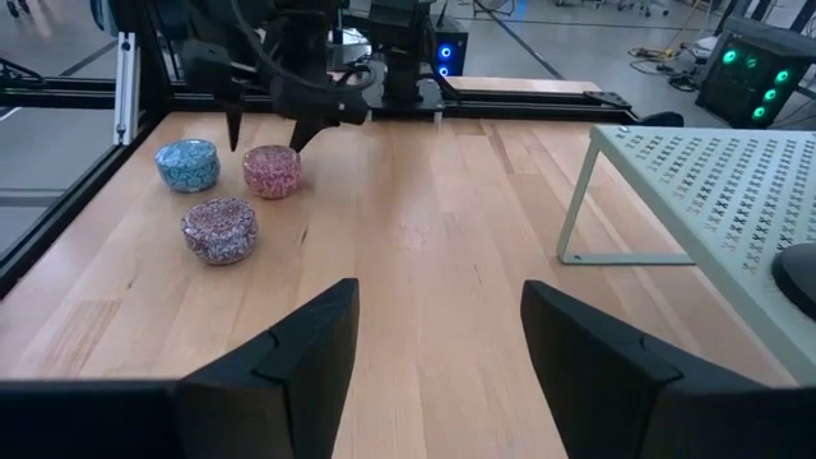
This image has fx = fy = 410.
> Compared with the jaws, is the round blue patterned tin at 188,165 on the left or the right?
Left
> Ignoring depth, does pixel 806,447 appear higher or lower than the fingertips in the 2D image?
Lower
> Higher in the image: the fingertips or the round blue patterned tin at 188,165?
The round blue patterned tin at 188,165
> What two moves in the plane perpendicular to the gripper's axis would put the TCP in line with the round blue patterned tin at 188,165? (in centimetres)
24.2 cm left and 3.6 cm down
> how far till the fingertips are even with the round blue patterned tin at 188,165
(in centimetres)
Around 33.4 cm
